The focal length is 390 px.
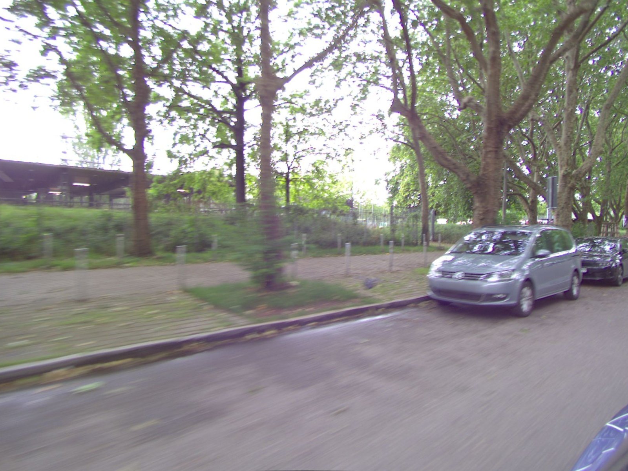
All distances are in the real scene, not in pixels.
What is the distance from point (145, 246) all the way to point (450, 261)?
9.56 metres

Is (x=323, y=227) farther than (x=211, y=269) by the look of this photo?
Yes

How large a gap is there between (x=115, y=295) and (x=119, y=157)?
58.3 m

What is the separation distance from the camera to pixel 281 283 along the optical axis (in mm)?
7807

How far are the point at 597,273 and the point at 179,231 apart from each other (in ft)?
45.1

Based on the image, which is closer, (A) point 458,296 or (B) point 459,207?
(A) point 458,296

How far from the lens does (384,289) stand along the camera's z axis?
892 cm

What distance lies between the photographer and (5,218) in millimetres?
13699

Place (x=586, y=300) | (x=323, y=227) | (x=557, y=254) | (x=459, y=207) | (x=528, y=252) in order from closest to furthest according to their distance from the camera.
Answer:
1. (x=528, y=252)
2. (x=557, y=254)
3. (x=586, y=300)
4. (x=323, y=227)
5. (x=459, y=207)

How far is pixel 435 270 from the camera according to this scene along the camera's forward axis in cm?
792

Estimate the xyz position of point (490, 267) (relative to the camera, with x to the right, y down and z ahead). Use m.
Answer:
(3.17, 0.54, 7.08)

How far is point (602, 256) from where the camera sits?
11.6m

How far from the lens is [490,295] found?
693cm

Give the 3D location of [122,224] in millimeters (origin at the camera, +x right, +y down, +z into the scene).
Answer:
(-8140, -459, 16365)

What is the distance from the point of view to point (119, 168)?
2293 inches

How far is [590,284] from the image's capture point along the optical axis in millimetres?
11539

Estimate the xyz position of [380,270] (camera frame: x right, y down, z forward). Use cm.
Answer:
(207, 106, 1226)

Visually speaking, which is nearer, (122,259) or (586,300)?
(586,300)

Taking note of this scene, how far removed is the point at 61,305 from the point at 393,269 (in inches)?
356

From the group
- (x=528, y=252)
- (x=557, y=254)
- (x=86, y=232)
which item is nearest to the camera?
(x=528, y=252)

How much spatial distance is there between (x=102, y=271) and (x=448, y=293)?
8400mm

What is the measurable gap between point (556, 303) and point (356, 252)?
968 centimetres

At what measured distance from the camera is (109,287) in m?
7.94
